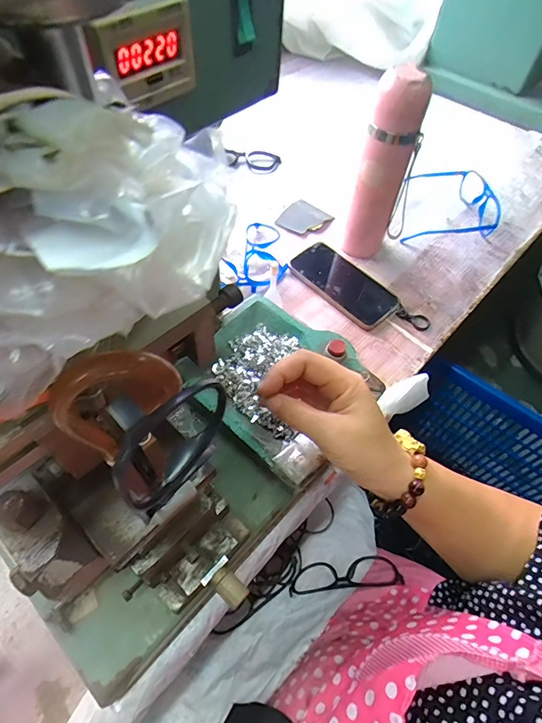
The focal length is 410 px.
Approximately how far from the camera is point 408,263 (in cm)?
63.5

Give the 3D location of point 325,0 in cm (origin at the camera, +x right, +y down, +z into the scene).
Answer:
(12.6, -83.9, 94.3)

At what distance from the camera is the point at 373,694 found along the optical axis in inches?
9.32

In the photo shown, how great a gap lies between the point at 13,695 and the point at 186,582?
0.174 metres

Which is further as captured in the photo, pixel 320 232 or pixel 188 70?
pixel 320 232

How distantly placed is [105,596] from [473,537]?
301mm

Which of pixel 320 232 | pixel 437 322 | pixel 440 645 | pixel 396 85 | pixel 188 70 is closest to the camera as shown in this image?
pixel 188 70

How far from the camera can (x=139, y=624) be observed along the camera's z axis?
12.79 inches

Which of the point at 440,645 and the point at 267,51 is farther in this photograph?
the point at 440,645

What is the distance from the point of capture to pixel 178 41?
181 millimetres

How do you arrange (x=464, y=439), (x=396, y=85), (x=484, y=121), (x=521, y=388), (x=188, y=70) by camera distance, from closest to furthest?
1. (x=188, y=70)
2. (x=396, y=85)
3. (x=484, y=121)
4. (x=464, y=439)
5. (x=521, y=388)

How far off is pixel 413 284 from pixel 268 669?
52.5 cm

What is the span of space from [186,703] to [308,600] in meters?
0.173

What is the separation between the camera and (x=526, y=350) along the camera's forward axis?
60.64 inches

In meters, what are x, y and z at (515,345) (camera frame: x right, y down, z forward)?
(0.925, -0.060, 1.537)

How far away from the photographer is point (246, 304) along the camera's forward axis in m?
0.475

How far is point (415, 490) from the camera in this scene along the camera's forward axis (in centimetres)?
30.0

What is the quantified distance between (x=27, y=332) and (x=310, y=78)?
1214mm

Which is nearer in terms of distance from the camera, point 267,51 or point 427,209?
point 267,51

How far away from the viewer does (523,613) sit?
26.2cm

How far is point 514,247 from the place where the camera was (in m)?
0.671

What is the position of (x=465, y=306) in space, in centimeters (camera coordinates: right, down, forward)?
(28.2, -8.0, 58.8)

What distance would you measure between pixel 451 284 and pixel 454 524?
0.400m
